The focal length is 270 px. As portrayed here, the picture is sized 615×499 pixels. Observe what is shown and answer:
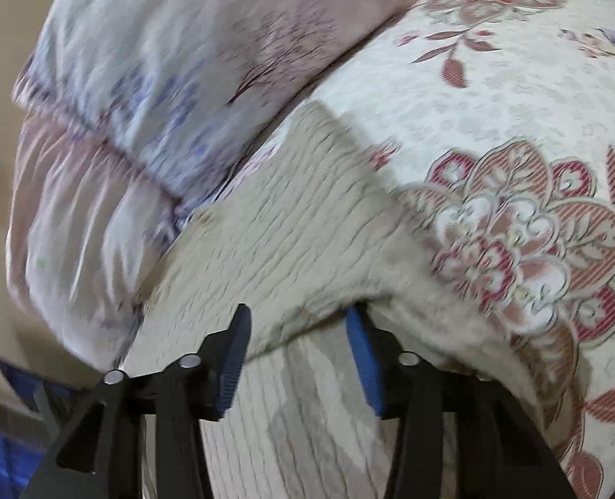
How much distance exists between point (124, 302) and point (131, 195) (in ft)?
0.572

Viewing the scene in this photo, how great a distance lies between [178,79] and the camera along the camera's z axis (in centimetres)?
20.2

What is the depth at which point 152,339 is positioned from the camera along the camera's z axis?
300 mm

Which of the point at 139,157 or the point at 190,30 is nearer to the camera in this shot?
the point at 190,30

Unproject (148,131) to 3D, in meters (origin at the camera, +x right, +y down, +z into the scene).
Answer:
(-0.177, -0.132, 0.238)

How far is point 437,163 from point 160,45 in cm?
26.7

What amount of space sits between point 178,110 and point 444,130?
24.8 centimetres

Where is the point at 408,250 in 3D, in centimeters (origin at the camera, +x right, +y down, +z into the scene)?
(4.1, 0.0, 10.2)

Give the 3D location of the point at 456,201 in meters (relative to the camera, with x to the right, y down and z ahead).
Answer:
(0.070, -0.022, 0.110)

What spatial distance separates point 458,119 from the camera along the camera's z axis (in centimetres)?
12.0

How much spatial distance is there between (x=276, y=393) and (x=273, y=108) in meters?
0.267

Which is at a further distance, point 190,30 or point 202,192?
point 202,192

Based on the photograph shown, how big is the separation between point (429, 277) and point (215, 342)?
0.271 ft

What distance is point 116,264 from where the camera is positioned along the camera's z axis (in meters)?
0.299

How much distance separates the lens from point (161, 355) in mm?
254

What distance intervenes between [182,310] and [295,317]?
0.174 metres

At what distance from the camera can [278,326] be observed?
139 mm

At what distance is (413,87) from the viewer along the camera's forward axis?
0.498 feet

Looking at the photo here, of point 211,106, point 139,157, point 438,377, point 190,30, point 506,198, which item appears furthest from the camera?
point 139,157

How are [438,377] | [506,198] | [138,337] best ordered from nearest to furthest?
[438,377], [506,198], [138,337]

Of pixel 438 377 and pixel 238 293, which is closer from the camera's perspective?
pixel 438 377

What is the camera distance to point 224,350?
0.269 feet

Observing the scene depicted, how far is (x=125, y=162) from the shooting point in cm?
28.4
